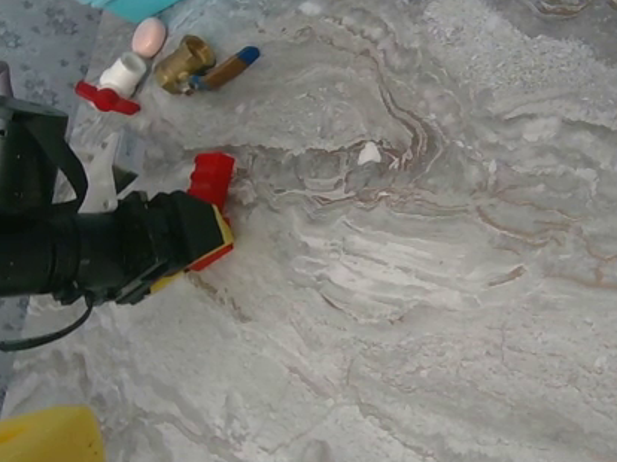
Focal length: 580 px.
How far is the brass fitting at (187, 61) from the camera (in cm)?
59.9
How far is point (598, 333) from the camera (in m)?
0.302
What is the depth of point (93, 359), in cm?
59.1
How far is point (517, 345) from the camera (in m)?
0.326
